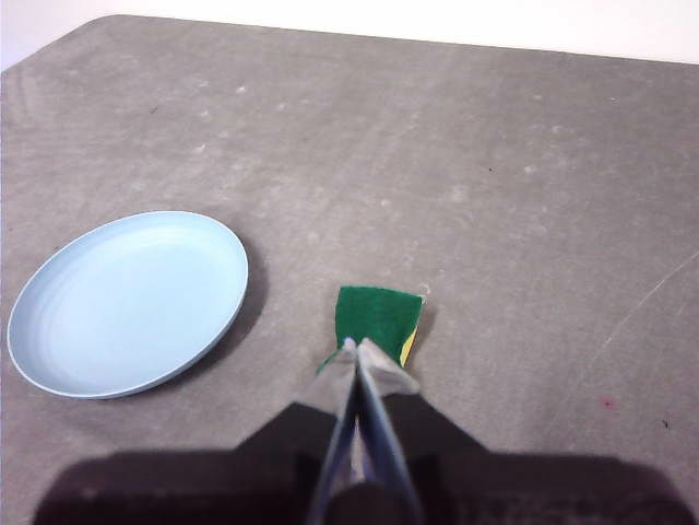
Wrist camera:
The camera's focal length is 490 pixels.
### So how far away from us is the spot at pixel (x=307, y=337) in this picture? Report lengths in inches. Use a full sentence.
The image puts the spot at pixel (x=307, y=337) at a depth of 16.0 inches.

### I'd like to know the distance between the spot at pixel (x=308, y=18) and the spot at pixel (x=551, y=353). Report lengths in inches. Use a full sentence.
In the real scene, the spot at pixel (x=308, y=18) and the spot at pixel (x=551, y=353) are separated by 26.8 inches, point to point.

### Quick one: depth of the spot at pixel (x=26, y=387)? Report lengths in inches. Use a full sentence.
The spot at pixel (x=26, y=387) appears at a camera distance of 15.5 inches.

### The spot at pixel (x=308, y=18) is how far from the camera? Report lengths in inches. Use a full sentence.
Looking through the camera, the spot at pixel (x=308, y=18) is about 32.0 inches away.

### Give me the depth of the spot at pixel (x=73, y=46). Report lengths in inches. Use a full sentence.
The range from the camera to the spot at pixel (x=73, y=46) is 33.6 inches.

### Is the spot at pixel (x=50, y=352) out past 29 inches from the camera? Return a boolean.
False

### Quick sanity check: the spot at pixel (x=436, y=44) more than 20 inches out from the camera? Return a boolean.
True

